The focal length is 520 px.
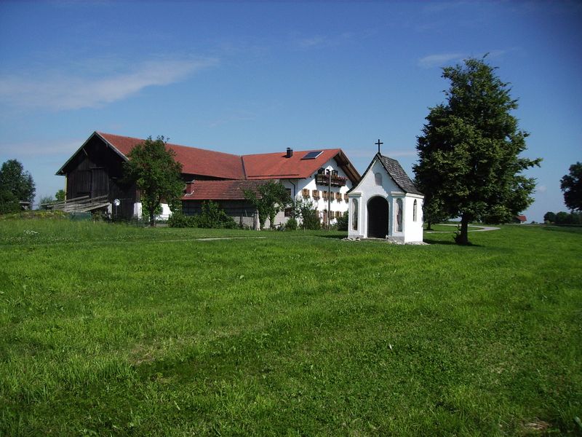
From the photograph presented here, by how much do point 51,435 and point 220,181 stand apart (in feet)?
147

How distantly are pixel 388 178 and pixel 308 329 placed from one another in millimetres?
19139

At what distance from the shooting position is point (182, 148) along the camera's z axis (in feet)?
186

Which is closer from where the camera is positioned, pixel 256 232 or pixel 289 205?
pixel 256 232

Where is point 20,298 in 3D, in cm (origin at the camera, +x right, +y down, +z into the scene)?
(-487, 144, 926)

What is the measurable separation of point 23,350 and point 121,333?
1260mm

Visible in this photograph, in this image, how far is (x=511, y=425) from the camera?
201 inches

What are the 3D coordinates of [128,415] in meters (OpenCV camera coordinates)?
(-1.62, 1.95, 5.12)

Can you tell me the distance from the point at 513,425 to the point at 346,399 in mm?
1664

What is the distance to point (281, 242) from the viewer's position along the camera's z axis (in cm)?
1969

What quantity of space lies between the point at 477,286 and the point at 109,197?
43759mm

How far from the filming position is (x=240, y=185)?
46594 millimetres

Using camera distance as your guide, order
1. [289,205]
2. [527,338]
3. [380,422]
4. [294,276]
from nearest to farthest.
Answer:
[380,422] < [527,338] < [294,276] < [289,205]

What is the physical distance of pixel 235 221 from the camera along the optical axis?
1794 inches

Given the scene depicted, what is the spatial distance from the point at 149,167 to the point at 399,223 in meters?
23.5

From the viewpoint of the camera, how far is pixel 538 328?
8.47m

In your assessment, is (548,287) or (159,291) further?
(548,287)

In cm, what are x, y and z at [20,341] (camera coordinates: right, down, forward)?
(-371, 169, 707)

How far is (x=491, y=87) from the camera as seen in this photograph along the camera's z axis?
29547mm

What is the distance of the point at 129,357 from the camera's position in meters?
6.55

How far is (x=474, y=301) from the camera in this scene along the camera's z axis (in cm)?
1028

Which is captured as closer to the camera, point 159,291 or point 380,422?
point 380,422

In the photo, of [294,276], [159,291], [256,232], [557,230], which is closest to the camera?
[159,291]
